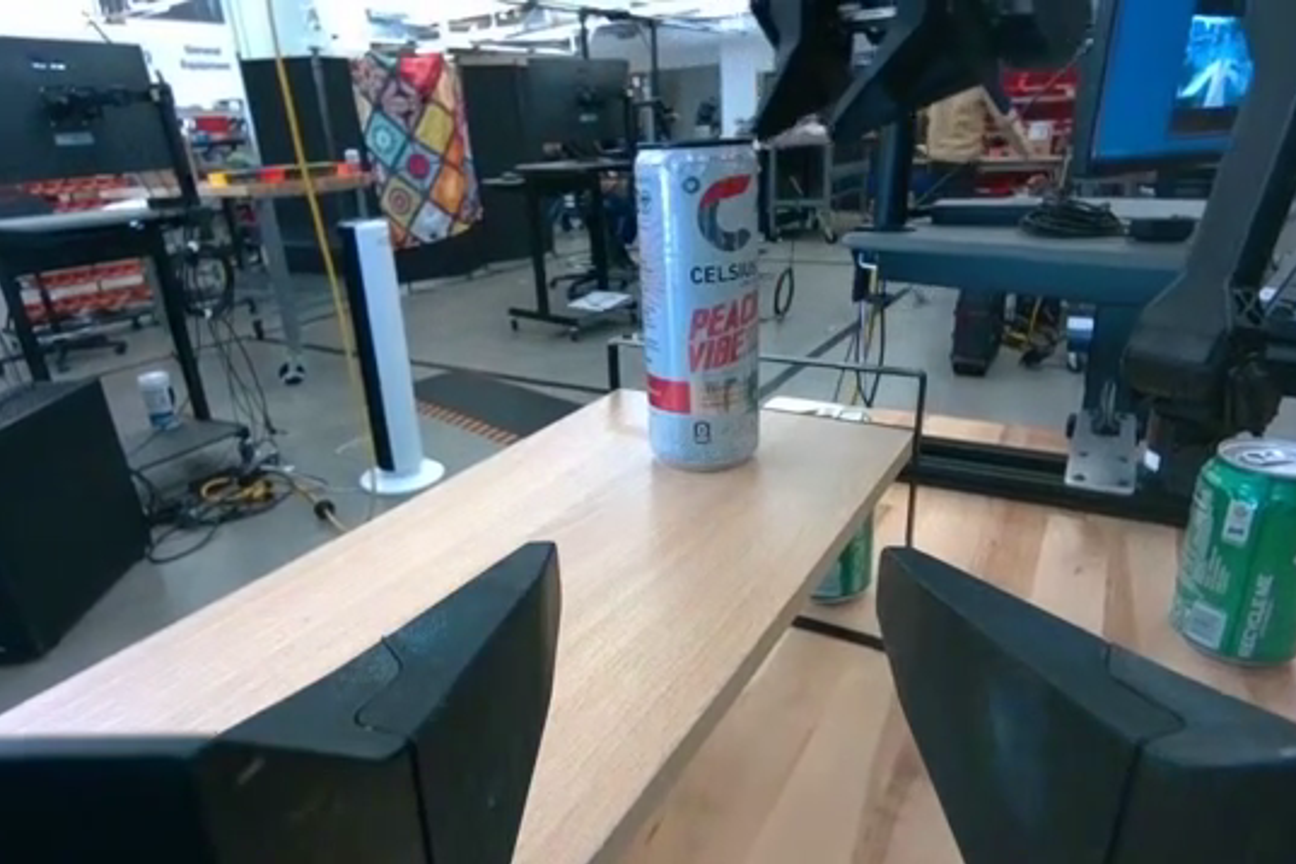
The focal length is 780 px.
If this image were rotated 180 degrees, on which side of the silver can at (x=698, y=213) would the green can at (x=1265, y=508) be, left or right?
left

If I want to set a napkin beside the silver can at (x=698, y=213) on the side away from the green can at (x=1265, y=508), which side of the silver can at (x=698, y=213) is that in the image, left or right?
left

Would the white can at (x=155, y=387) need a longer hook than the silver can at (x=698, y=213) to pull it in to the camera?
yes

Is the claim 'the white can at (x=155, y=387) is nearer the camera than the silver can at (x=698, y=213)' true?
no

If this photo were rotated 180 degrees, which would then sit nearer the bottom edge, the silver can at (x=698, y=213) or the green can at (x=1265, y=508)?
the silver can

